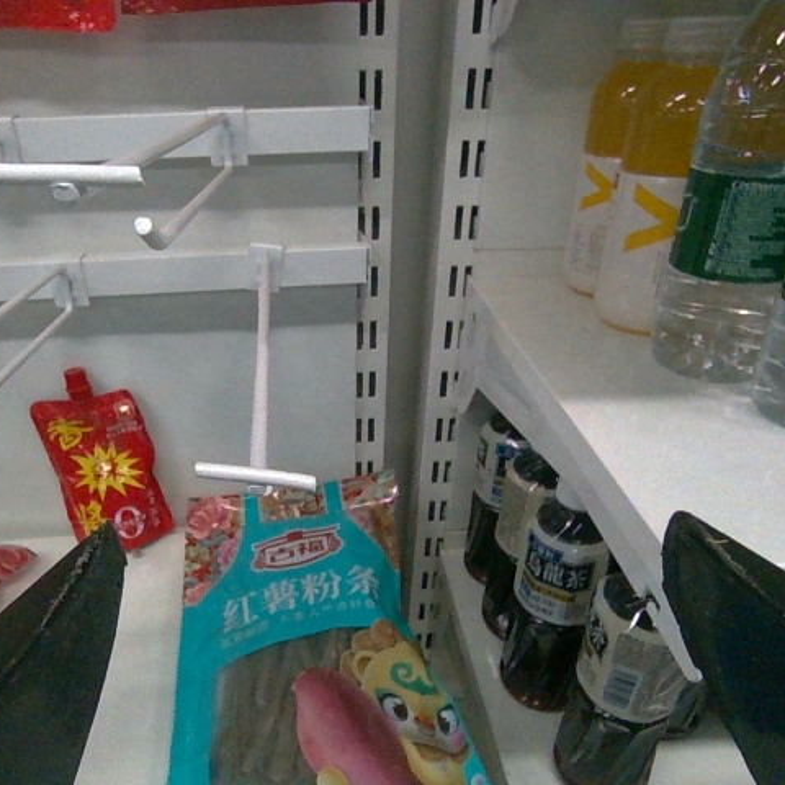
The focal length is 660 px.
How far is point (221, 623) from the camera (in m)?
0.494
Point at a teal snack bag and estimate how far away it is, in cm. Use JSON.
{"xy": [306, 682], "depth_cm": 42.1}
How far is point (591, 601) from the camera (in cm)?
45.2
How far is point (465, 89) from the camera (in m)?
0.473
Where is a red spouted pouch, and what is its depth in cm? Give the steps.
Location: (95, 437)
Opposite edges: (57, 476), (150, 441)
Size in pixels = √((150 − 57)² + (476 − 441)²) = 99 px
Physical size ≈ 8.6 cm
Distance from the camera = focal length × physical size ÷ size in pixels = 660 × 8.6 ÷ 99 = 57.3 cm
